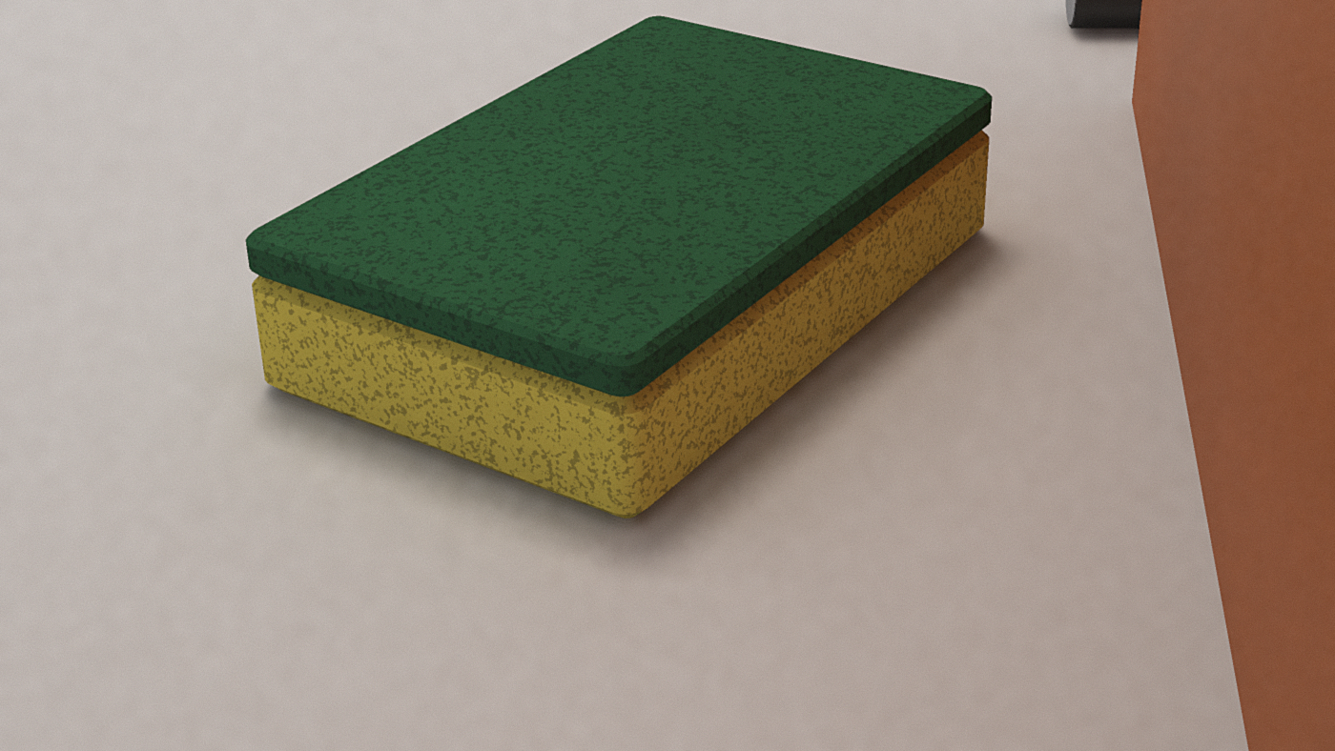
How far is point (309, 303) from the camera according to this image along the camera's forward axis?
0.924 feet

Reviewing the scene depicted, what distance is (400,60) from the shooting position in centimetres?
40.6

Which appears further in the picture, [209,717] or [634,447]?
[634,447]

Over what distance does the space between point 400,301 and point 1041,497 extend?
0.09 meters

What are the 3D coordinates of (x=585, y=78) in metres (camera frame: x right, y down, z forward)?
(-0.013, -0.048, 0.330)

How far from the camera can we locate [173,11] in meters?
0.43

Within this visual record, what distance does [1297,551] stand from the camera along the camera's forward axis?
0.20 m

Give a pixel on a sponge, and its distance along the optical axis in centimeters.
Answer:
[621, 254], 27.6 centimeters

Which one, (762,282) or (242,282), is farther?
(242,282)

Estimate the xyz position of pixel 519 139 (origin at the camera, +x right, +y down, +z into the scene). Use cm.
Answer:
(-2.2, -3.6, 31.0)

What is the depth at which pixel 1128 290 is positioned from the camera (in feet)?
1.04

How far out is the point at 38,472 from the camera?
0.914 ft

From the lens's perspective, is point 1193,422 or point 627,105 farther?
point 627,105

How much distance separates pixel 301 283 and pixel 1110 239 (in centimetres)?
13.3

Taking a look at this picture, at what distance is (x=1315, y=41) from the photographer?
20.6cm

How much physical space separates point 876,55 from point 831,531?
164 millimetres

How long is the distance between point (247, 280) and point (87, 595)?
84mm

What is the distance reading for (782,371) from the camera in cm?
28.6
